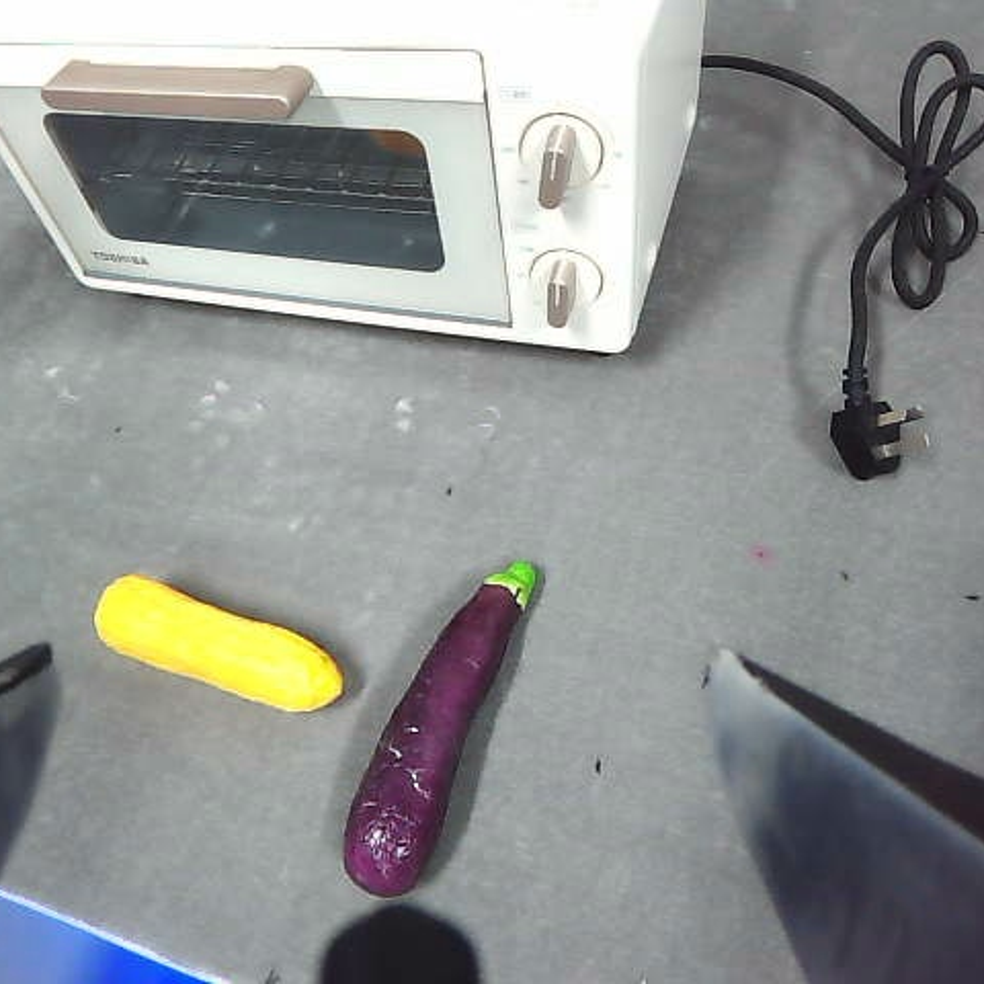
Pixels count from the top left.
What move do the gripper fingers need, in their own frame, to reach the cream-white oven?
Left by 27 millimeters, up by 51 millimeters, forward by 376 millimeters
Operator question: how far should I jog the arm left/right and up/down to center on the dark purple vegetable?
Right by 21 millimeters, down by 164 millimeters
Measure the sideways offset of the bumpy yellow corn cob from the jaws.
Left by 78 millimeters
